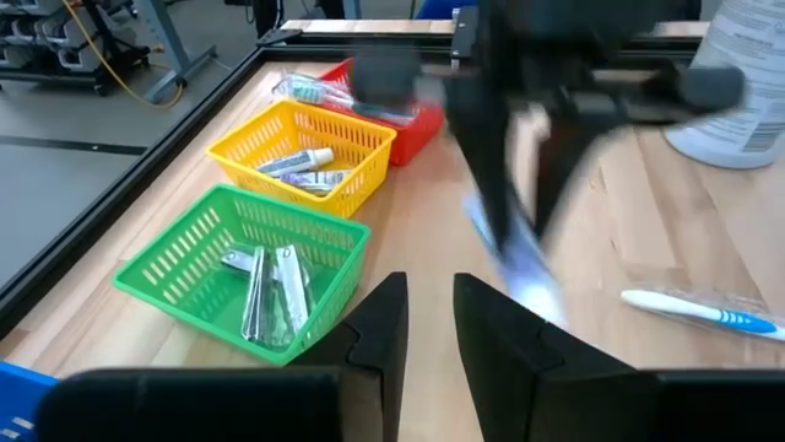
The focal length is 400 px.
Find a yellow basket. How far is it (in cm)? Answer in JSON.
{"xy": [296, 127], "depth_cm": 44.5}
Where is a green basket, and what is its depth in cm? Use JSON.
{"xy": [176, 275], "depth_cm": 31.2}
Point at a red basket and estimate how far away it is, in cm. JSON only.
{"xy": [415, 134], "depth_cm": 41.3}
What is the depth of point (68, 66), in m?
2.38
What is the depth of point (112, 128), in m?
2.21
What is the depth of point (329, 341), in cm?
6.8
